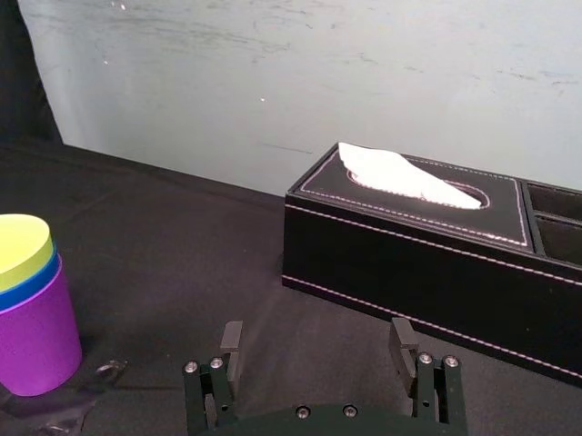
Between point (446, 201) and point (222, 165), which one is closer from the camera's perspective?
point (446, 201)

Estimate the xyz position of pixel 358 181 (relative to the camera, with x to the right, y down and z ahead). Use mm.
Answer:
(52, -35, 291)

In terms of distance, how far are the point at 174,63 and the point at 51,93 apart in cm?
42.6

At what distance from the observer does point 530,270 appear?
0.724ft

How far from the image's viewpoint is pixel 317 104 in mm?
641

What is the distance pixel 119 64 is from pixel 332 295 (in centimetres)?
75.5

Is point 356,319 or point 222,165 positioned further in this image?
point 222,165

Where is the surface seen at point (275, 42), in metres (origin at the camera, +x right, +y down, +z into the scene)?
(-0.034, -0.316, 0.619)

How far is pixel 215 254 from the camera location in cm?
35.5

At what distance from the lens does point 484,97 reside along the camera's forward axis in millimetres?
533

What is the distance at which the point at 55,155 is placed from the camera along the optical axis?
529mm

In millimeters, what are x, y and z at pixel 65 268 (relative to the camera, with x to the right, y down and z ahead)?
(-211, 41, 328)

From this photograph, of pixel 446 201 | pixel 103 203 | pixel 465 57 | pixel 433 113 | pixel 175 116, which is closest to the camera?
pixel 446 201

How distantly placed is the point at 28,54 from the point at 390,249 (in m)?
0.878

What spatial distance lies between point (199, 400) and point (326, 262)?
0.164 metres

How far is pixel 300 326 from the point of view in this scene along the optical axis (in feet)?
0.936

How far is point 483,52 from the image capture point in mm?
506

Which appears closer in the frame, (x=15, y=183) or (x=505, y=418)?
(x=505, y=418)

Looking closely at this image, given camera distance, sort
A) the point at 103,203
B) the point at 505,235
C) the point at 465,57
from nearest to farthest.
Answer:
the point at 505,235 < the point at 103,203 < the point at 465,57

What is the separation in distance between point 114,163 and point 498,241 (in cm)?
49.4

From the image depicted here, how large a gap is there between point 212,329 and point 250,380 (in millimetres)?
55

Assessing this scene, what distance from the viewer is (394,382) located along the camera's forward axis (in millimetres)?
248

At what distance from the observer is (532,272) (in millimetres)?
221
